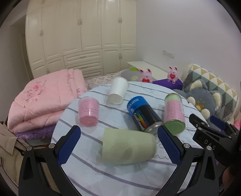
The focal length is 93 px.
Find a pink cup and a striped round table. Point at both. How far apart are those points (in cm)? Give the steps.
Pink cup: pixel (89, 111), depth ≈ 23.6 cm
Striped round table: pixel (93, 177), depth ≈ 13.9 cm
Difference in the image plane ≈ 13.6 cm
Depth difference = 23.6 - 13.9 = 9.7 cm
Distance = √(difference in the image plane² + depth difference²) = √(13.6² + 9.7²) = 16.7 cm
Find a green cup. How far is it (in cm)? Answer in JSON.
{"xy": [128, 147], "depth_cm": 14.6}
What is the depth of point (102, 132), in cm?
24.0
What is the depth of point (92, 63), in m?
1.74
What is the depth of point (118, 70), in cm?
204.4
